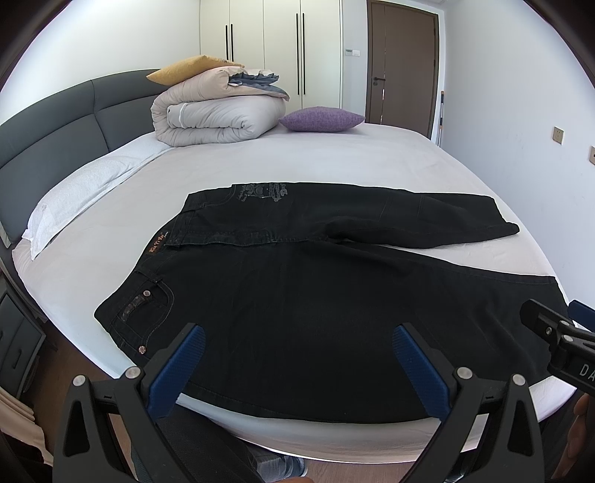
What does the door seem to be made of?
The door seems to be made of brown wood.
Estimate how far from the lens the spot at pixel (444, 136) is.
89 inches
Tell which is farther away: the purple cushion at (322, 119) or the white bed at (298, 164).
the purple cushion
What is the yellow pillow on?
The folded bedding
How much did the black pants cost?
The photo can't show what the black pants cost.
